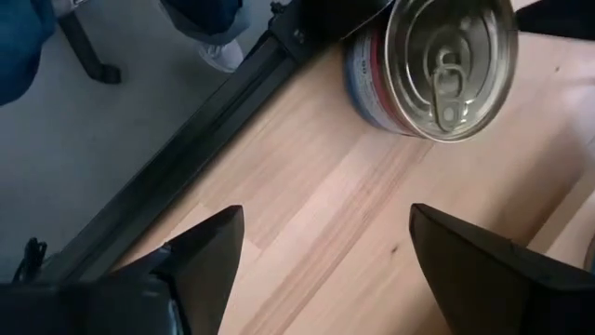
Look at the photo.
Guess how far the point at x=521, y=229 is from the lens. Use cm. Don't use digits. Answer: twenty-five centimetres
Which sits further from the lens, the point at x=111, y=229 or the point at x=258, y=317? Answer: the point at x=258, y=317
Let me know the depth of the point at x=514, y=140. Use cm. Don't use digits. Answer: twenty-three centimetres
